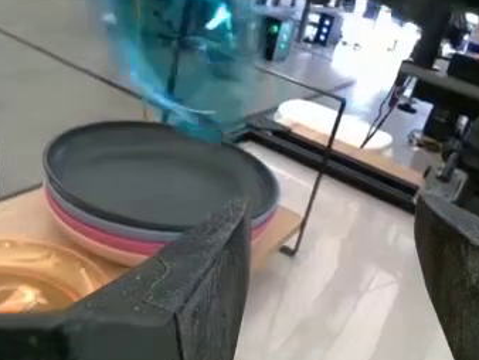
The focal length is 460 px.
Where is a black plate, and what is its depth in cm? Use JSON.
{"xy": [145, 177], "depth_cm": 44.7}
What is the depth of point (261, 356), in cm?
36.8
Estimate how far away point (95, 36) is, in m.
4.084
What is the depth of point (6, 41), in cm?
344.1
